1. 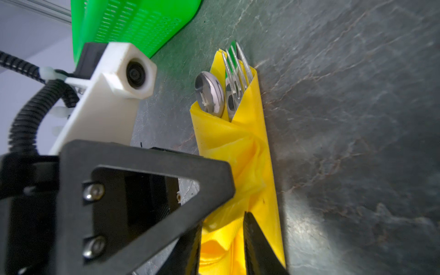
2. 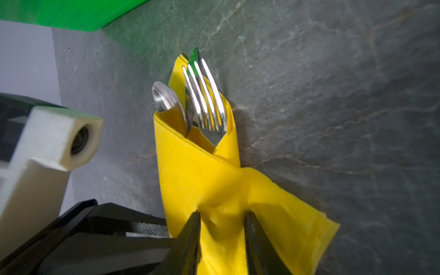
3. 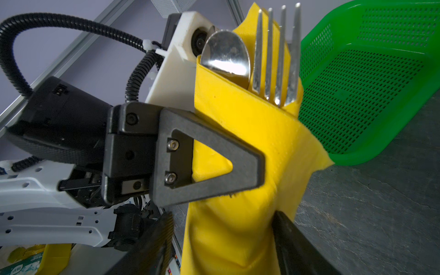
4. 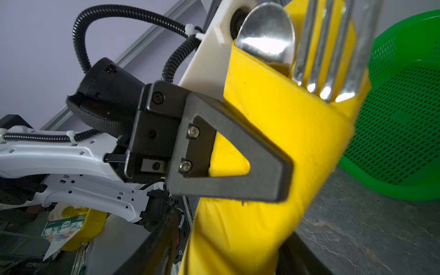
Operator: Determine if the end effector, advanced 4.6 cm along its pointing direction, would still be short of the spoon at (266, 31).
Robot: No.
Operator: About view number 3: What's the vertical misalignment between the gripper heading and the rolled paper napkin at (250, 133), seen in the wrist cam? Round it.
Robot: 5 cm up.
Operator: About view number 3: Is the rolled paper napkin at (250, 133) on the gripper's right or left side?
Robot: Right.
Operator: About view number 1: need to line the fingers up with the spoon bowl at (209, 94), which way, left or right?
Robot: Left.
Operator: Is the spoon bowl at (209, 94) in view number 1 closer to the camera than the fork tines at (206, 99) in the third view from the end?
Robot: No.
